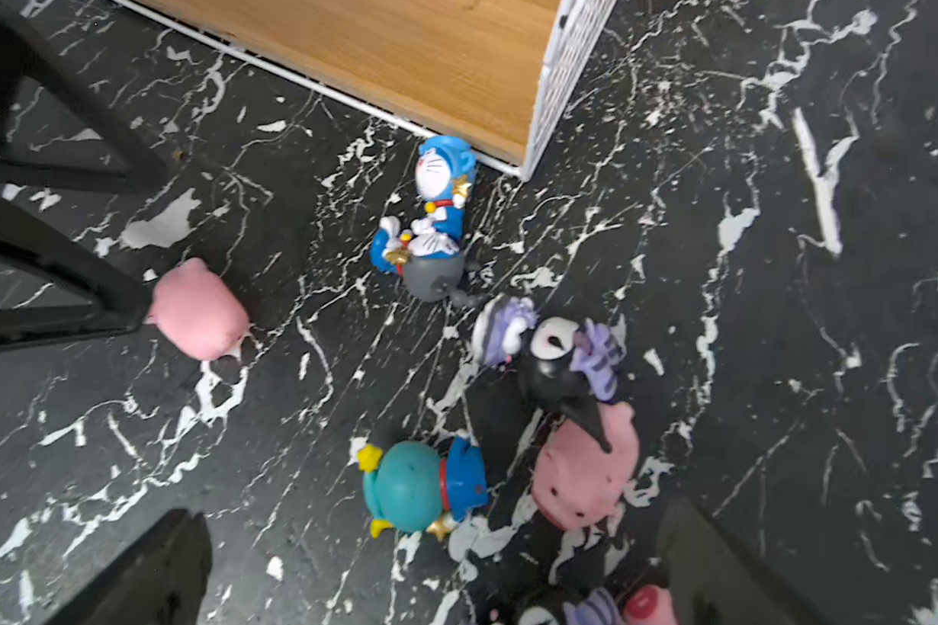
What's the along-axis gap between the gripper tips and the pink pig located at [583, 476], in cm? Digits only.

7.1

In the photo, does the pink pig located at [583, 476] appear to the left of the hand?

No

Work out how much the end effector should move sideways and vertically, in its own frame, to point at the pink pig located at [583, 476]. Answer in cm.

right 5.3, then down 7.0

